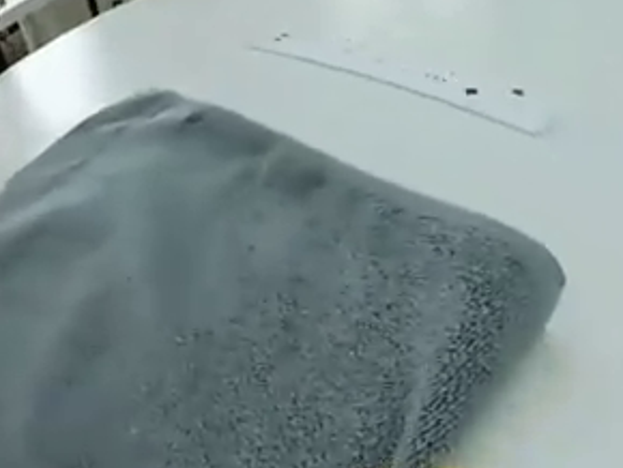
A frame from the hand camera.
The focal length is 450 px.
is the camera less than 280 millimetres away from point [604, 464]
yes

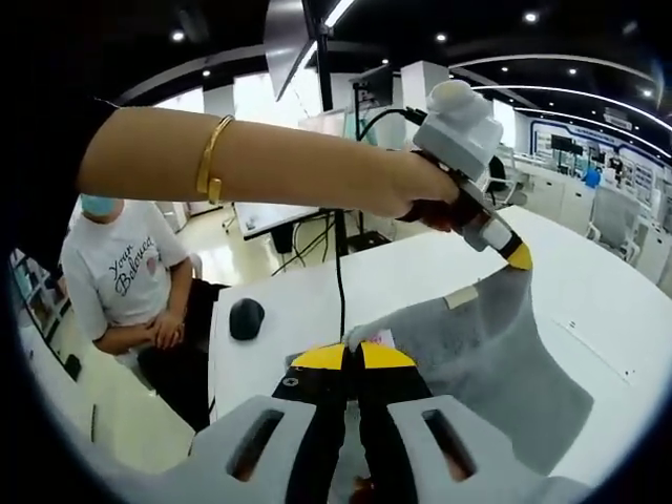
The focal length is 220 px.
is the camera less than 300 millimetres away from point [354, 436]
yes

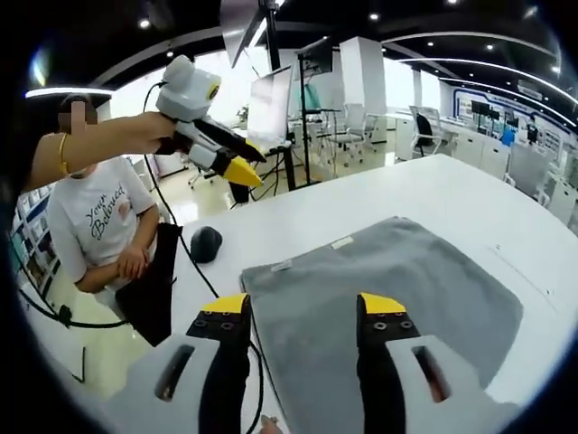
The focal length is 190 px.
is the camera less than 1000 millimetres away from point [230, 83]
no

